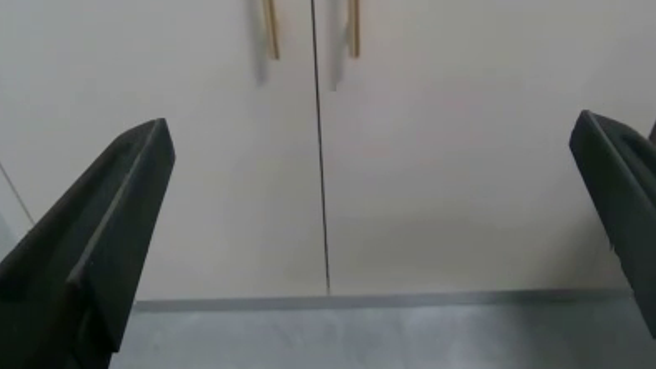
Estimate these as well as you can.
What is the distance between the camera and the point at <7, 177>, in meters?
0.677 meters.
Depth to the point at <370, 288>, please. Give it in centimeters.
84.7 centimeters.
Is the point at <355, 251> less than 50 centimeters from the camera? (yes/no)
No.
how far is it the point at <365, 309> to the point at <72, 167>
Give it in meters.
0.532 meters.
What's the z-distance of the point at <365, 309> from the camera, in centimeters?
95.7 centimeters.
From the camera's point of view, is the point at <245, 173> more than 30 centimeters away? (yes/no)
Yes.
